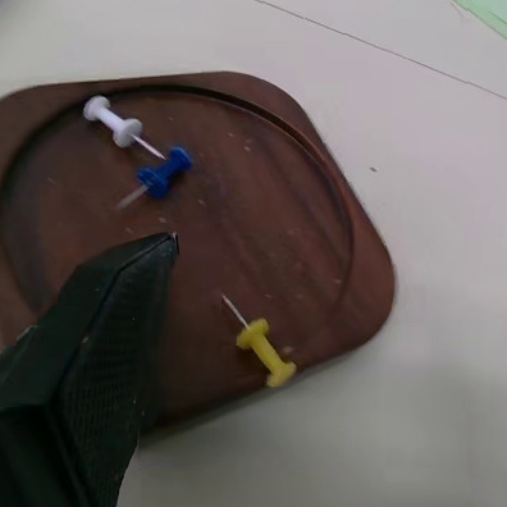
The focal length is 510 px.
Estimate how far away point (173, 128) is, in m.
0.15
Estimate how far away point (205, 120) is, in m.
0.16
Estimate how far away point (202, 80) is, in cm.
16.4
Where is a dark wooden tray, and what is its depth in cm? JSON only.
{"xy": [277, 202], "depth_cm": 15.0}
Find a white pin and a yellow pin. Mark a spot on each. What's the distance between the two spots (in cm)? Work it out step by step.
White pin: at (113, 123), depth ≈ 14.0 cm
Yellow pin: at (264, 352), depth ≈ 11.5 cm
Offset in the image plane ≈ 7.1 cm
Depth offset = 14.0 - 11.5 = 2.5 cm
Distance = √(offset in the image plane² + depth offset²) = √(7.1² + 2.5²) = 7.5 cm
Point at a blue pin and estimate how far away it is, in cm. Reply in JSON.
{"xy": [165, 172], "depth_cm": 14.0}
